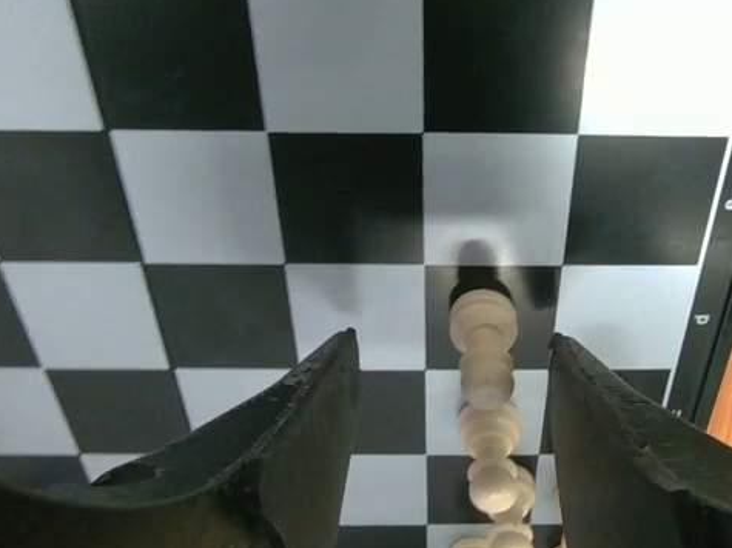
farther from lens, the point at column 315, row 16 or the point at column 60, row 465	The point at column 60, row 465.
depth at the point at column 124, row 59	13.4 centimetres.
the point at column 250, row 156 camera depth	14.2 centimetres.
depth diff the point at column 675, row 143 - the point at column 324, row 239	-2.1 centimetres.
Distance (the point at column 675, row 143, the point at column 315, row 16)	7.6 centimetres.
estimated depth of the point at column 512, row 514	17.4 centimetres.
